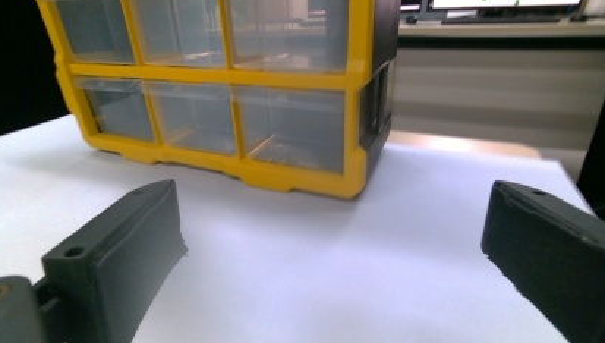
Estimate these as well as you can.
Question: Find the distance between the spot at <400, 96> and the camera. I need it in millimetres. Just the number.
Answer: 1389

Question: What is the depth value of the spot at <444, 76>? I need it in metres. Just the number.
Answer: 1.280

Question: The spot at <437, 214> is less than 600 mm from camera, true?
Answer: yes

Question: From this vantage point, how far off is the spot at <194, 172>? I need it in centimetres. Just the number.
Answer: 37.9

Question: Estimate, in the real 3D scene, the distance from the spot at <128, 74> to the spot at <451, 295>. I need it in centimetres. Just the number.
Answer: 38.4

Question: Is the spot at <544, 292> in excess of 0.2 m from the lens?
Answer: no

